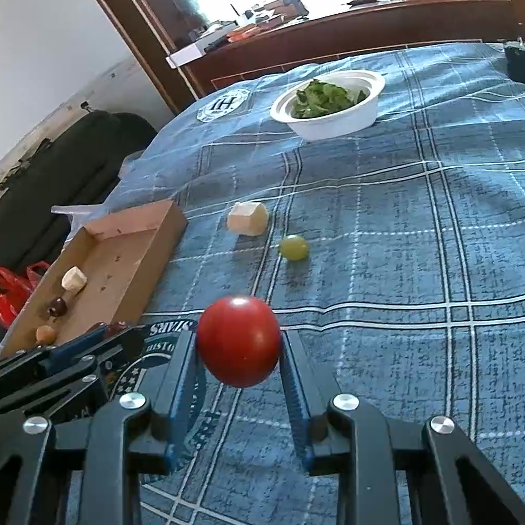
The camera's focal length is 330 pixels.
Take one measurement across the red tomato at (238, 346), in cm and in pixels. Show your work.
Real size ≈ 3.3 cm
Edge pixels: (238, 295), (238, 387)
Size in pixels = 387 - 295 = 92 px
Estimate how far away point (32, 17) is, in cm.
100.7
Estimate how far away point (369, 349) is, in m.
0.184
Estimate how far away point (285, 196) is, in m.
0.328
